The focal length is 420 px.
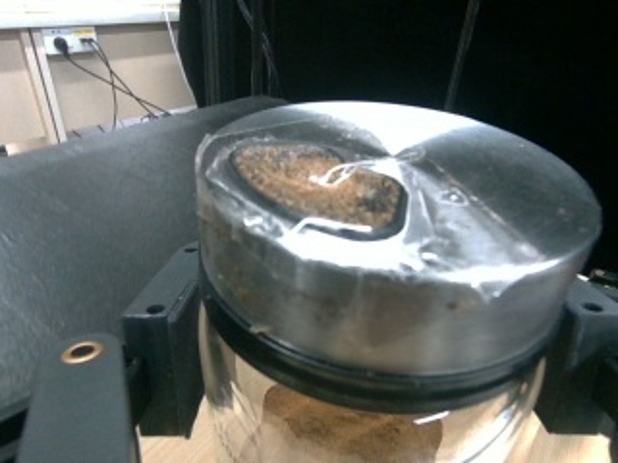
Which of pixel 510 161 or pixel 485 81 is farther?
pixel 485 81

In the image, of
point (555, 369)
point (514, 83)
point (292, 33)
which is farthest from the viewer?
point (292, 33)

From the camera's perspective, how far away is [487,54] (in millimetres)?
997

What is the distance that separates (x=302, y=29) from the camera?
1.247 metres

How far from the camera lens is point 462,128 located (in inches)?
3.79

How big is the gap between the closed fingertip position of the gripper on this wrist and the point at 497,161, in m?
0.045

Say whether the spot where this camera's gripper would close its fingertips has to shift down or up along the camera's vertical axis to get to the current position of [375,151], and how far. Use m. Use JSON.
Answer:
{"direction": "up", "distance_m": 0.024}

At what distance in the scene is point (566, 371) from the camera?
0.079 m

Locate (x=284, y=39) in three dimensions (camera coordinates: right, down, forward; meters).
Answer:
(-0.074, -0.593, 1.295)

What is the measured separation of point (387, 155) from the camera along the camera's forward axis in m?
0.082

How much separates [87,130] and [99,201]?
5.013ft

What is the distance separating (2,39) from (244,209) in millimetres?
1624

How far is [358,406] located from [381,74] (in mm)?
1193

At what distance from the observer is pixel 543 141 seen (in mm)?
985

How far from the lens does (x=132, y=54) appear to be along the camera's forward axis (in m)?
1.572

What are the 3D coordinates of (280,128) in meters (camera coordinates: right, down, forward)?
(-0.006, -0.022, 0.089)

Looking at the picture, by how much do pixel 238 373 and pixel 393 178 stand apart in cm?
4.3

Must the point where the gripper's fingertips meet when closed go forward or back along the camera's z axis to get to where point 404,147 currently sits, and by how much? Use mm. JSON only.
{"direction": "back", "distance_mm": 28}

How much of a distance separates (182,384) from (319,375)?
3.4 cm

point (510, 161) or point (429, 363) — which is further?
point (510, 161)

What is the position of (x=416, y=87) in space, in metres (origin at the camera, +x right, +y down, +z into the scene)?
(0.283, -0.380, 1.100)

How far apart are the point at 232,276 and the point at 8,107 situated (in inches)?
65.18

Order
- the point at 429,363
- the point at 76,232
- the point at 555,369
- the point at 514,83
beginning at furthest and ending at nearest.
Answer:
the point at 514,83 → the point at 76,232 → the point at 555,369 → the point at 429,363

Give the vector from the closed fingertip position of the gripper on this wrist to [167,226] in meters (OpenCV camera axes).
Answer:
(-0.090, -0.010, 0.120)

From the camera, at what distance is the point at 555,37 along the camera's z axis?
90.4 centimetres

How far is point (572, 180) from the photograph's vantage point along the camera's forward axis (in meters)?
0.079
